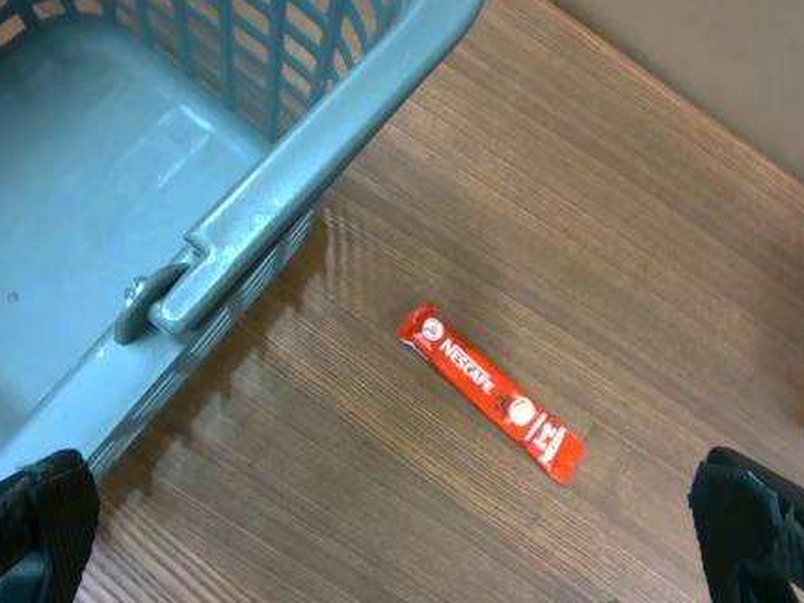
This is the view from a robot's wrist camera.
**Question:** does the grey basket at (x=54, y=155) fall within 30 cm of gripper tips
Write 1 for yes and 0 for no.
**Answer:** 0

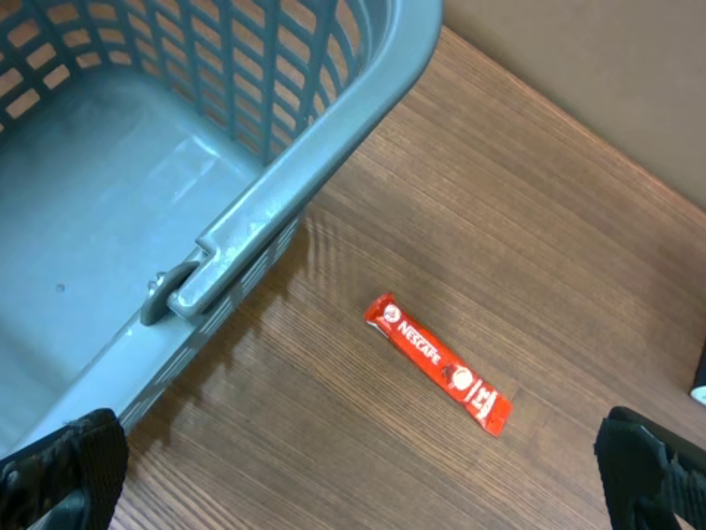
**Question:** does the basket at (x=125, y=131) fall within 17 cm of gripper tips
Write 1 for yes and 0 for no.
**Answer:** 0

